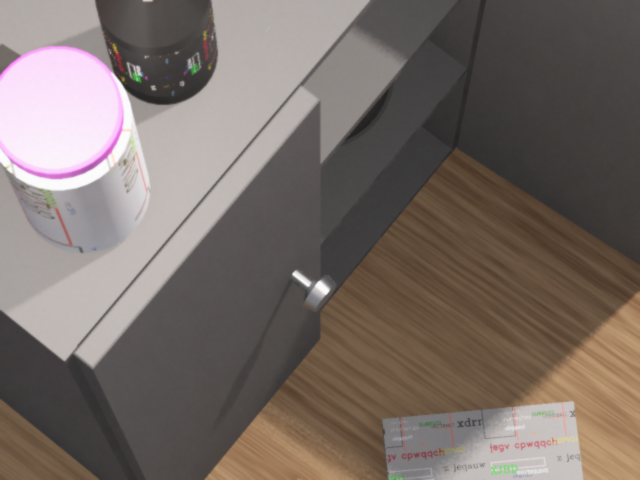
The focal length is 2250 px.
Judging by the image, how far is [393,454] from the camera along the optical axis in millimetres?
1830

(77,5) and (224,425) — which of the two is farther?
(224,425)

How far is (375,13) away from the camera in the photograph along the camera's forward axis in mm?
1499

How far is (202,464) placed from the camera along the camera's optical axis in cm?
177.7

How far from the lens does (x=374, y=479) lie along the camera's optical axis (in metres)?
1.842

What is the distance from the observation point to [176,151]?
49.57 inches

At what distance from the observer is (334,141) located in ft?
4.842

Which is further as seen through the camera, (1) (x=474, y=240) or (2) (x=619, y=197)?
(1) (x=474, y=240)

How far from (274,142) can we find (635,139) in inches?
17.83

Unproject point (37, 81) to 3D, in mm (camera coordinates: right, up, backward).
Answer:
(-139, 78, -1111)

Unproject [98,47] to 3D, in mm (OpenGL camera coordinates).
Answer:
(-126, 109, -1275)

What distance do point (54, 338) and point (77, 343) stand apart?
0.013 m

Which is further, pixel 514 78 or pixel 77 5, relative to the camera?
pixel 514 78

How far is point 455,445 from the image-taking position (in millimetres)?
1832

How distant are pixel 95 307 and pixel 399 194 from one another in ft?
2.261

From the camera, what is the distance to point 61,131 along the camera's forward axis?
1.104m

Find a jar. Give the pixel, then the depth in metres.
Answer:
(72, 149), 1.101 metres

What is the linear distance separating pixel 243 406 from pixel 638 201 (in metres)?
0.347
